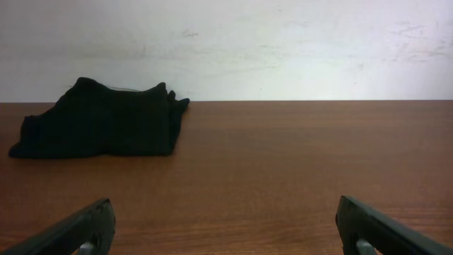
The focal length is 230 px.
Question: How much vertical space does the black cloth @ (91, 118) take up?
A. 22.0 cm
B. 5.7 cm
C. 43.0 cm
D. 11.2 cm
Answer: B. 5.7 cm

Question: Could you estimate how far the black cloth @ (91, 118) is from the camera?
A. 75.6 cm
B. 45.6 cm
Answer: B. 45.6 cm

